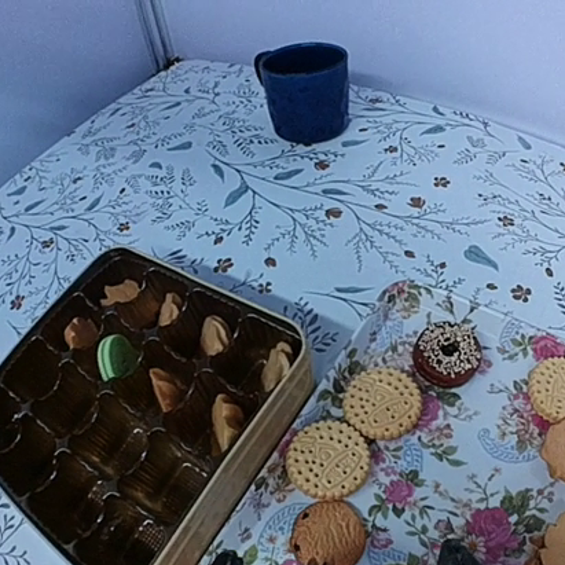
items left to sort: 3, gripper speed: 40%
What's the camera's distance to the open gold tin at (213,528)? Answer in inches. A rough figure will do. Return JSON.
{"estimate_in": 9}
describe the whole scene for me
A table with a leafy, floral-patterned cloth holds an open tin with a dark divided insert, partly filled with small tan and brown pieces and one green one. Next to it is a flowery tray with round biscuits and a small sprinkled donut. A blue mug stands near the back of the table.
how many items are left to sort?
There are 3 items left to sort.
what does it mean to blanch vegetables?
Boil briefly, then chill in ice water
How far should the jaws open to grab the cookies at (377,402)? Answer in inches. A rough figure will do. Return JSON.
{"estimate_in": 2}
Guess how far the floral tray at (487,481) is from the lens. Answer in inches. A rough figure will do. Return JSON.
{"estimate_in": 10}
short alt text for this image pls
Cookies and a mug on a floral tablecloth
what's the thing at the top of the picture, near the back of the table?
It's a dark blue mug with its handle on the left.
